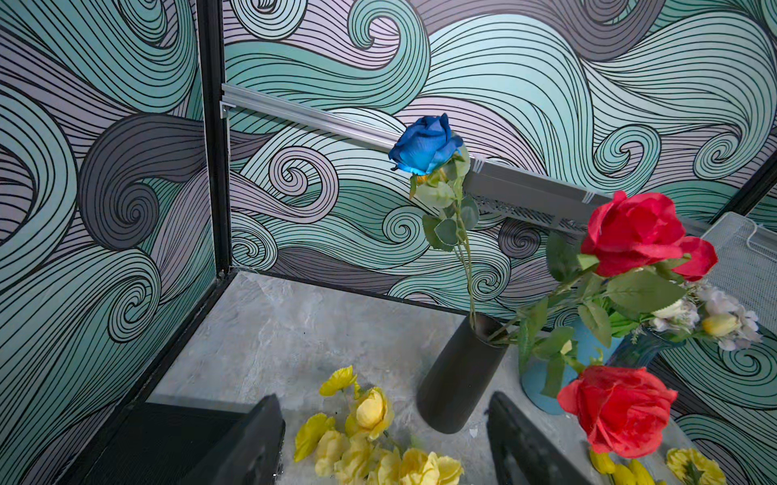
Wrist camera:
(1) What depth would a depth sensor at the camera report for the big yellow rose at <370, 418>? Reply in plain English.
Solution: Seen from the camera, the big yellow rose at <370, 418> lies at a depth of 43.3 centimeters.
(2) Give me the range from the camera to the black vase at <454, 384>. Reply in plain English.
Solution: The black vase at <454, 384> is at a depth of 44.3 centimeters.
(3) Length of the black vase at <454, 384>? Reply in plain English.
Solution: Taking its longest dimension, the black vase at <454, 384> measures about 21.9 centimeters.
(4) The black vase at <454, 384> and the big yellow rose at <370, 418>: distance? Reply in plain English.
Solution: The actual distance between the black vase at <454, 384> and the big yellow rose at <370, 418> is close to 14.3 centimeters.
